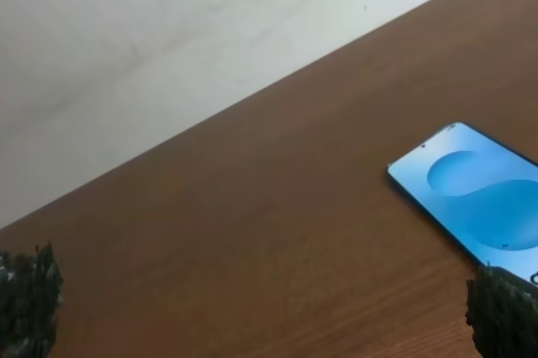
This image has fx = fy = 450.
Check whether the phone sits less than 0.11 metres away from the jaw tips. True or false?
False
